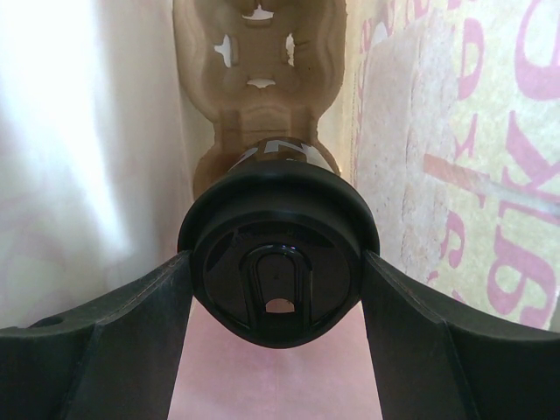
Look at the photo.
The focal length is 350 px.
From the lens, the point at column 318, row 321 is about 14.7 cm away.
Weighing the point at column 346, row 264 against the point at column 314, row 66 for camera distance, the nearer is the point at column 346, row 264.
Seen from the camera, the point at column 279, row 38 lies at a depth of 19.3 cm.
